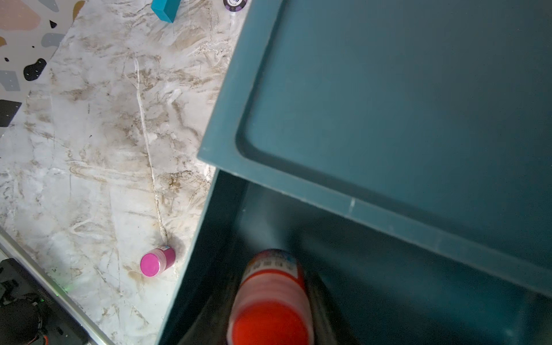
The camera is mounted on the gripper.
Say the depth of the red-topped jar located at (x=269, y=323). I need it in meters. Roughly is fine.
0.07 m.
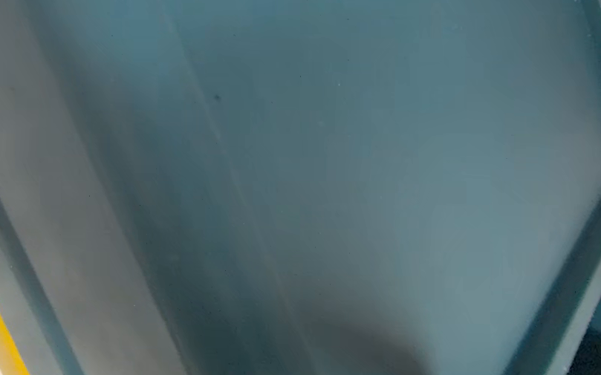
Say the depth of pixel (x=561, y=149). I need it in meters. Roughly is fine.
0.16 m.
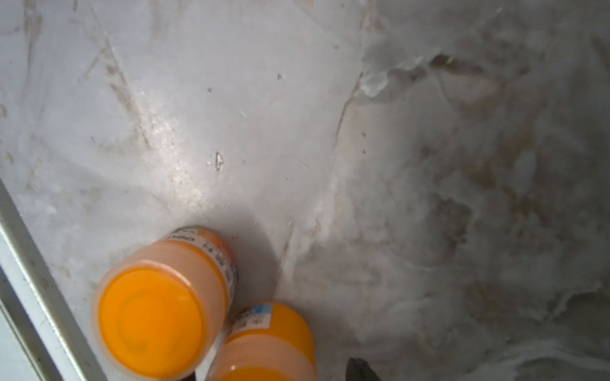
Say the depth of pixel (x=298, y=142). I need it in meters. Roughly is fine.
0.10 m.
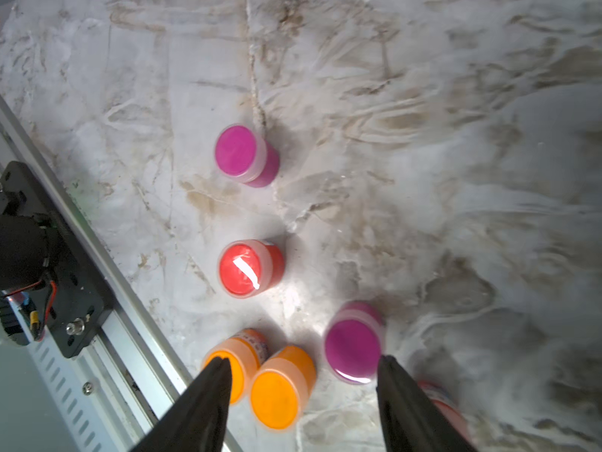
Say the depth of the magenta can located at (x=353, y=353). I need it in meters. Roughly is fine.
0.13 m.
